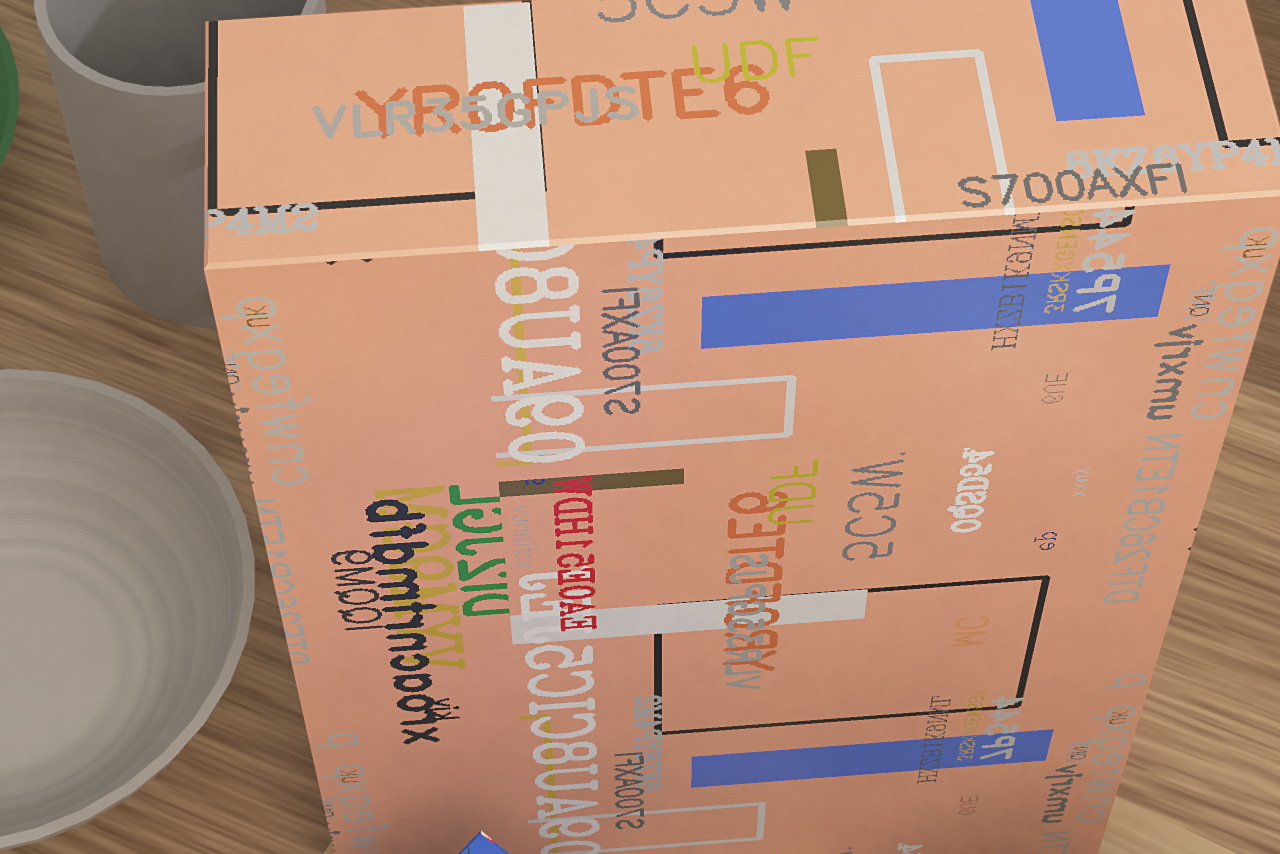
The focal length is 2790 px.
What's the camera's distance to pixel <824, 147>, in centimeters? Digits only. 49.2
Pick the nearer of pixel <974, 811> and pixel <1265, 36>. pixel <974, 811>
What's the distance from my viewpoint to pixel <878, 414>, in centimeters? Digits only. 53.3
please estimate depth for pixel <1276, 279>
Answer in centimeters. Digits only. 187.1
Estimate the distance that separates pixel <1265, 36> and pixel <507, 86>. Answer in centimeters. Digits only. 157.9
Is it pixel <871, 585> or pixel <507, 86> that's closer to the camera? pixel <507, 86>
